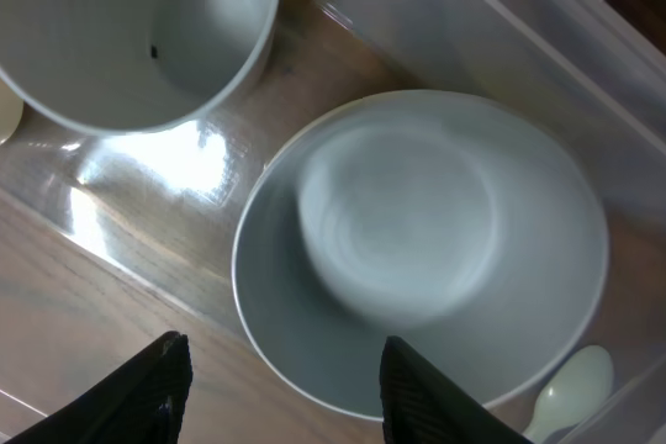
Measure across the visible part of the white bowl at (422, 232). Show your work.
True size ~ 13.1 cm
Opposite edges: (233, 272), (606, 231)
Size in the image = sqrt((606 - 233)**2 + (272 - 231)**2) = 375 px
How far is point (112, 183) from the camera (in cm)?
19.6
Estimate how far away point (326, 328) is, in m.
0.186
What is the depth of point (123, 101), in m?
0.133
